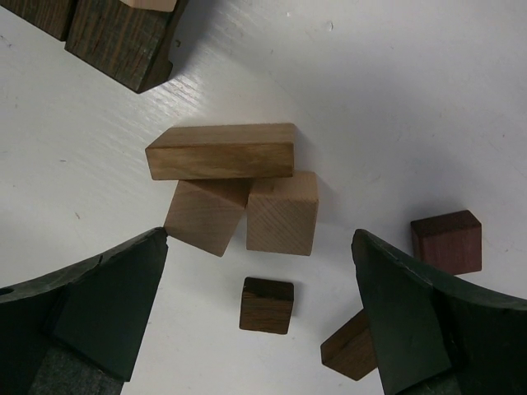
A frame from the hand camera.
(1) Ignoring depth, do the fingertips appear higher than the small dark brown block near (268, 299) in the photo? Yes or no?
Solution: yes
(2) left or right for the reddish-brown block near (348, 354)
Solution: right
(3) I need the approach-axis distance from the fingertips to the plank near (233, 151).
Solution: 13 mm
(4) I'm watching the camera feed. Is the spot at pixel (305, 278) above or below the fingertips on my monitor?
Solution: below
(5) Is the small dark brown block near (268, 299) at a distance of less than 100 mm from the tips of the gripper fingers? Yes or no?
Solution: yes
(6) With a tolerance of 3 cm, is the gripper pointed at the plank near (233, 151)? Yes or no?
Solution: no
